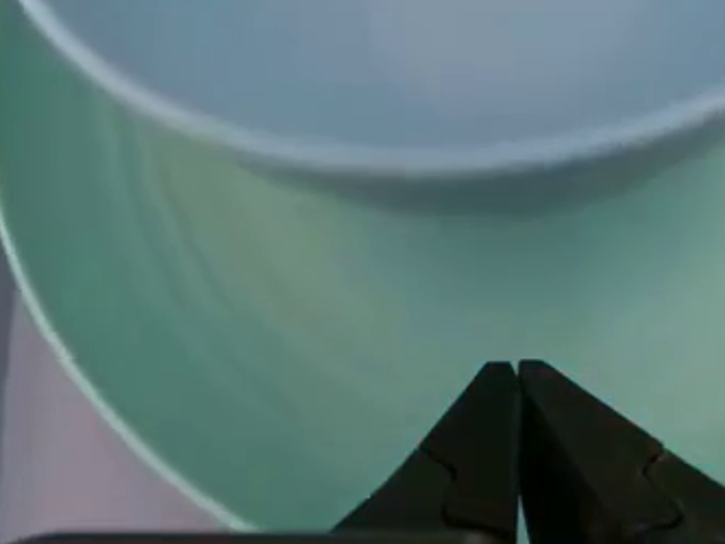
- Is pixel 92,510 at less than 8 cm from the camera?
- No
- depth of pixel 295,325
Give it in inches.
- 6 in
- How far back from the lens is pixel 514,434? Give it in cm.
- 8 cm
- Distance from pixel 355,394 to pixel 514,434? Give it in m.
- 0.08 m
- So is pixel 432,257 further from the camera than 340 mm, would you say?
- No
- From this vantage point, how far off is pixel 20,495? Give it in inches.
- 7 in
